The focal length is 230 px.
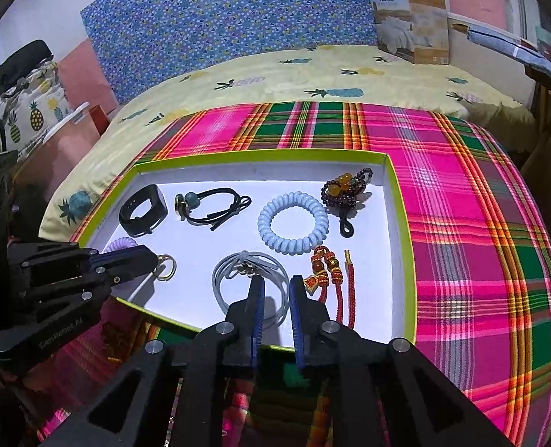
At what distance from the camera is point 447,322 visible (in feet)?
0.35

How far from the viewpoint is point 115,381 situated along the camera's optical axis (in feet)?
0.15

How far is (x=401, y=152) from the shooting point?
21.9 centimetres

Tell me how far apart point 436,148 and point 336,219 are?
17.4 centimetres

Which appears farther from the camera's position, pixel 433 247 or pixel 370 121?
pixel 370 121

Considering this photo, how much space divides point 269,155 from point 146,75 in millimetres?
1422

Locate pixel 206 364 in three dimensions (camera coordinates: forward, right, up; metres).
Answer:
(0.060, -0.022, -0.045)

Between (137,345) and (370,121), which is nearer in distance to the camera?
(137,345)

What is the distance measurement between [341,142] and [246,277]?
7.28 inches

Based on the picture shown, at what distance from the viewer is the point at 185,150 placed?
0.30m

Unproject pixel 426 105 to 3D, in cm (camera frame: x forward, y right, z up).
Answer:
(45.6, 40.2, 31.7)

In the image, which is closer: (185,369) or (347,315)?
(185,369)

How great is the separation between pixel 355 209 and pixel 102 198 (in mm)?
337

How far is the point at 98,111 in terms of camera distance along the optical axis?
0.94 metres

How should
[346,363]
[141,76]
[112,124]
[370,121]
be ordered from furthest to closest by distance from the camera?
[141,76]
[112,124]
[370,121]
[346,363]

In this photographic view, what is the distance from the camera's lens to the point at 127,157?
503 millimetres

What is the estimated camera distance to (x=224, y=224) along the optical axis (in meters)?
0.19

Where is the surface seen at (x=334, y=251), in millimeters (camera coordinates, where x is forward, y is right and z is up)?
(156, 41, -20)

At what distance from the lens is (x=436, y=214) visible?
16.0 cm

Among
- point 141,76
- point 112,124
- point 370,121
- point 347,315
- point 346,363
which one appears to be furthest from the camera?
point 141,76

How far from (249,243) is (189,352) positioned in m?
0.11

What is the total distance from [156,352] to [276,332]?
0.260 ft

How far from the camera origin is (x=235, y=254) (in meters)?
0.15
